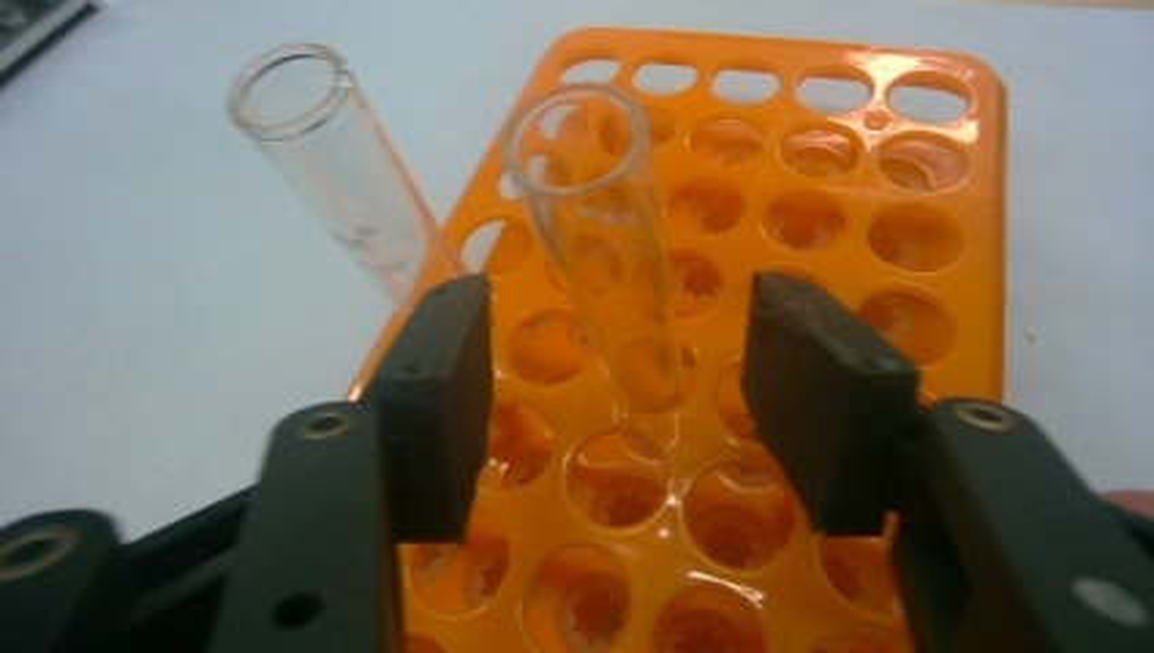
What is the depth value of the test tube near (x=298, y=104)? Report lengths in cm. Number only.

7.3

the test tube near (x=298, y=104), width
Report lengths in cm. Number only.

1.4

